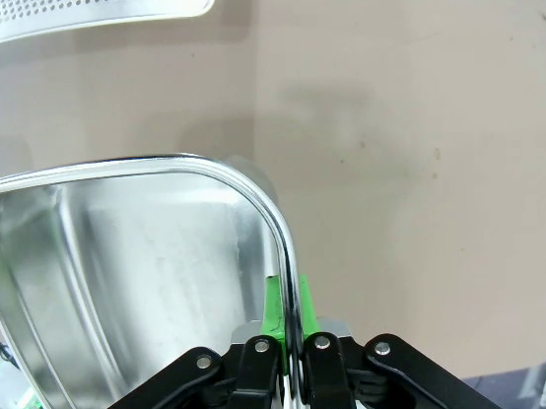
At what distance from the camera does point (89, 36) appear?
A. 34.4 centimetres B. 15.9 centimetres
A.
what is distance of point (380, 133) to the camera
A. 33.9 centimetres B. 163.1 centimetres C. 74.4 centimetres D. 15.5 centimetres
A.
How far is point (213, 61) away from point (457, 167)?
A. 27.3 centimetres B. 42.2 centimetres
A.
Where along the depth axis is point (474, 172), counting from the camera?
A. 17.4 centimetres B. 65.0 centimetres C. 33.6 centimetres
C.
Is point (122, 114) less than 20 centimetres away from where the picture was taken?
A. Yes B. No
B.
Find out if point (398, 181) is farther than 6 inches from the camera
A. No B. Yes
B.
